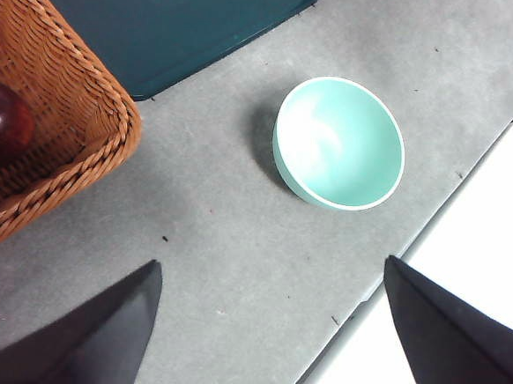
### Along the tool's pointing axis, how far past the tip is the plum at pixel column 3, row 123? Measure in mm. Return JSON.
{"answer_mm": 136}

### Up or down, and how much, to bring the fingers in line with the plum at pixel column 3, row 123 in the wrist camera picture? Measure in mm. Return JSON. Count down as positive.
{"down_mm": -13}

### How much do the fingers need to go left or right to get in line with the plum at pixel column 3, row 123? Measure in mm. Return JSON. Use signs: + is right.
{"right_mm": -167}

